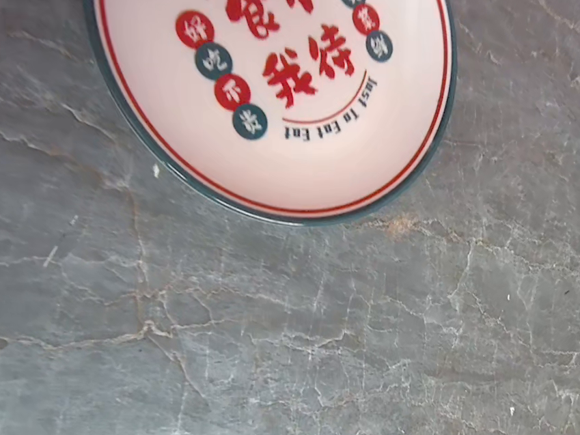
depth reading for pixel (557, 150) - 33.8 cm.
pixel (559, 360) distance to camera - 33.3 cm.
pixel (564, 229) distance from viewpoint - 33.8 cm.
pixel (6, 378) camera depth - 23.4 cm.
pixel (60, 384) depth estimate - 24.0 cm.
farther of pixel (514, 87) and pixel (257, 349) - Pixel (514, 87).
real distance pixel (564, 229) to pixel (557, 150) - 6.1 cm.
